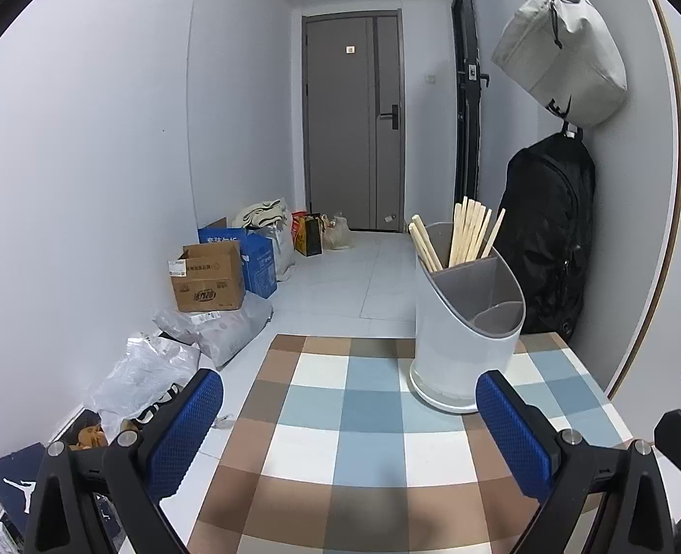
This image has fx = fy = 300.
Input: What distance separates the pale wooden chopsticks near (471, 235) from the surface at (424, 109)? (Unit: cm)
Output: approx. 229.9 cm
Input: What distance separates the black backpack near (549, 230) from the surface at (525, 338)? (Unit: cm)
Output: approx. 18.0 cm
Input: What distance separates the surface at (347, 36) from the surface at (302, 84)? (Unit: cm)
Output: approx. 59.8 cm
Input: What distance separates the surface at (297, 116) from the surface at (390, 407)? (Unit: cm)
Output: approx. 254.7 cm
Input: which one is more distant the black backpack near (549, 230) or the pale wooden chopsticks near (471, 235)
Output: the black backpack
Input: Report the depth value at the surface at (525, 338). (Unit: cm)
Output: approx. 38.9 cm
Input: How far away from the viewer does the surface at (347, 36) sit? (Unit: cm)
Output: approx. 196.2 cm
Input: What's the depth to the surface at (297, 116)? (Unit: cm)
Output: approx. 230.2 cm
